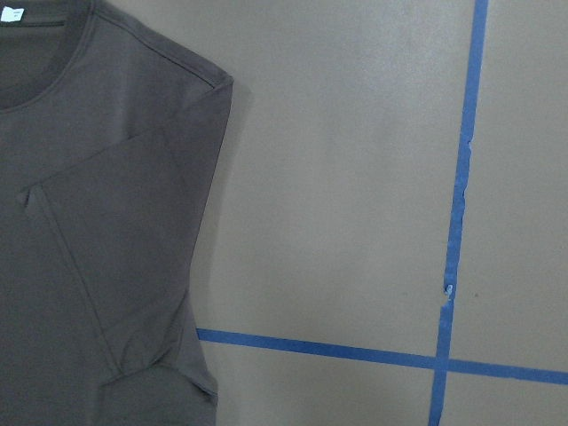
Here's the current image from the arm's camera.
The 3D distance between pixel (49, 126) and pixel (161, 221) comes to 12.9 centimeters.
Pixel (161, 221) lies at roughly 34.4 centimeters from the camera.
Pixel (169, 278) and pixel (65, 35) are 22.7 centimeters apart.
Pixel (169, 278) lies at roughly 34.3 centimeters from the camera.
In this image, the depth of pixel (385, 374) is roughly 32.9 centimeters.
